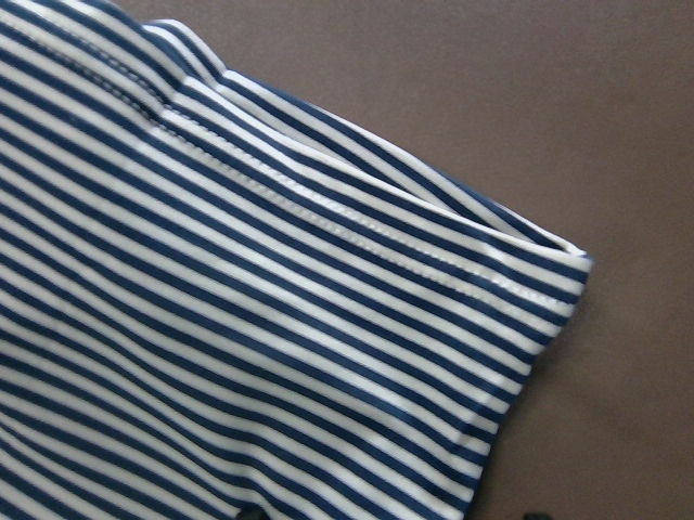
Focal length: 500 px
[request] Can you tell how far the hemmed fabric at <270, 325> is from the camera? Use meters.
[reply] The depth is 0.143 m.
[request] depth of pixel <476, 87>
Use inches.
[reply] It's about 6.1 in away.
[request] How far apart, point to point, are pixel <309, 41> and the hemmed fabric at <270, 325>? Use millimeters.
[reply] The distance is about 89 mm.
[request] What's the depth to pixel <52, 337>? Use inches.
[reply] Close to 5.7 in.
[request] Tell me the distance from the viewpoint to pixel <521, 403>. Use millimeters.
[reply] Roughly 145 mm.
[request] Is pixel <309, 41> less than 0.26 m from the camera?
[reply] yes
